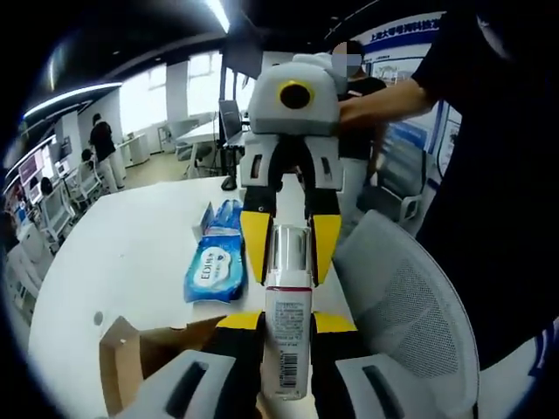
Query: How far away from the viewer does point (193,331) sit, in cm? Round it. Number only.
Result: 21
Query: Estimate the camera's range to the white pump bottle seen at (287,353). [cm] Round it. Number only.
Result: 9
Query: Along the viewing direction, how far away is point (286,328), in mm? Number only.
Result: 97
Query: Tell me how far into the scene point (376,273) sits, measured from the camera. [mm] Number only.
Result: 329
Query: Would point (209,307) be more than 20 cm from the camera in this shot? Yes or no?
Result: yes
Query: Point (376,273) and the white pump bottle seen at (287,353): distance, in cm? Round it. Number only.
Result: 29
